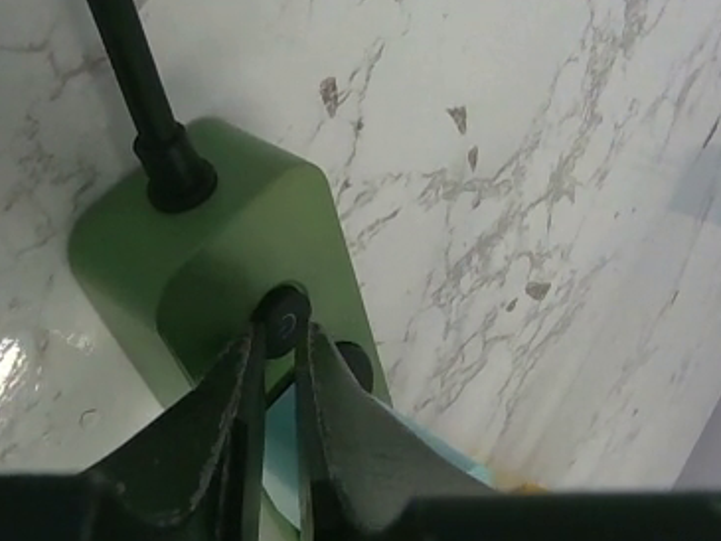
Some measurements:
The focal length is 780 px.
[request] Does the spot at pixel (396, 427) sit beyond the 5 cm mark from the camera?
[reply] yes
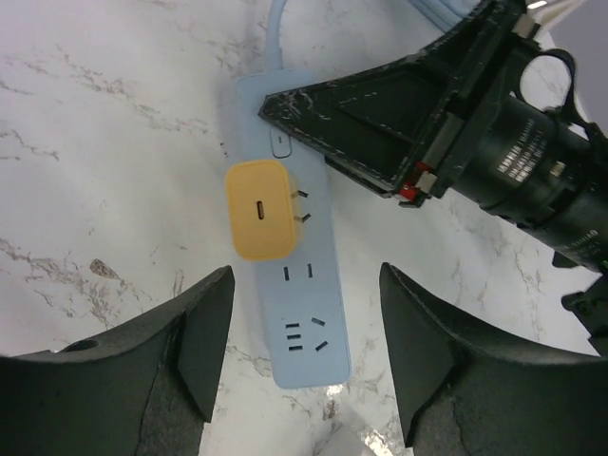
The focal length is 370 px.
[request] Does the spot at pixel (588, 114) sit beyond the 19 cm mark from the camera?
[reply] yes
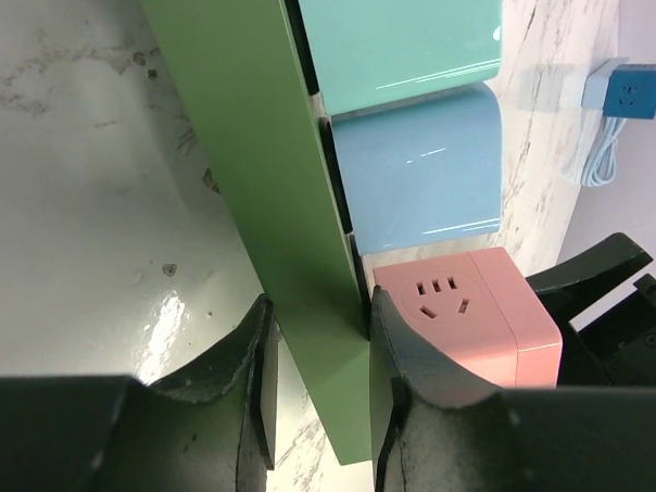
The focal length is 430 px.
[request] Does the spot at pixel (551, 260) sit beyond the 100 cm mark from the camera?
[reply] no
